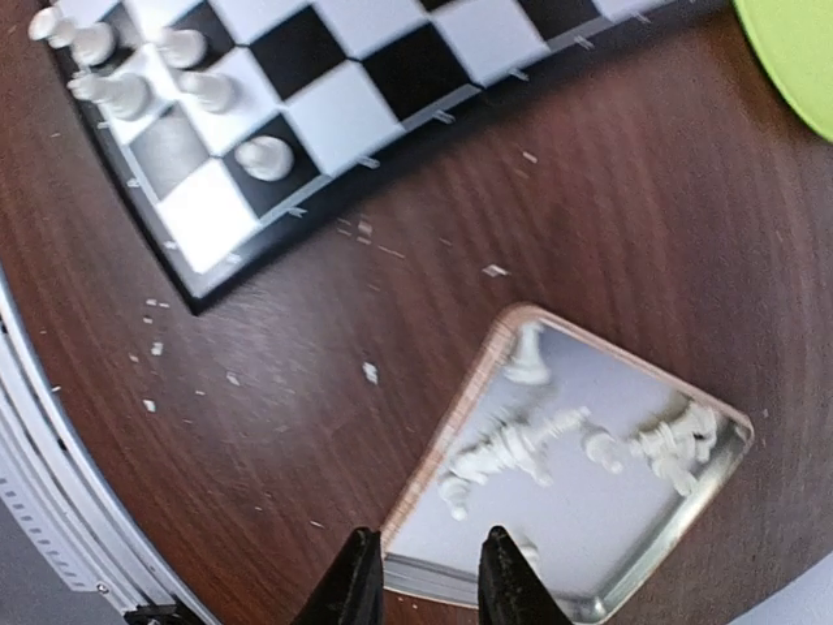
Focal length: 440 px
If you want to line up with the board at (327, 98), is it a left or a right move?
Left!
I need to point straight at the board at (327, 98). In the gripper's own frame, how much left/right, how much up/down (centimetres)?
You'd move 3.7 centimetres to the left and 9.9 centimetres up.
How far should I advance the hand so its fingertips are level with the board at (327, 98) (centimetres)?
About 10.0 centimetres along the axis.
